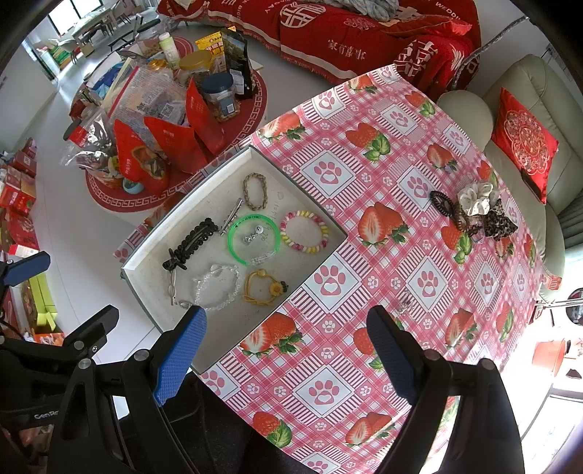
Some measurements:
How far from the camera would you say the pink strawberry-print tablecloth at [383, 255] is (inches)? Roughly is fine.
About 13 inches from the camera.

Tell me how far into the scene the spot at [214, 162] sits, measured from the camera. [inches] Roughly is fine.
Somewhere near 13 inches.

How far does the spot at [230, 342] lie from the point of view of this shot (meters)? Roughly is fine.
Roughly 0.30 meters.

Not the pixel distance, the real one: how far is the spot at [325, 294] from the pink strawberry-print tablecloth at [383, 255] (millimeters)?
About 112 millimeters.

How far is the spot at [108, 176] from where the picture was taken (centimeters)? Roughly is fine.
Estimated at 49 centimeters.

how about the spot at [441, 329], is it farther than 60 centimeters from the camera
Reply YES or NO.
NO.

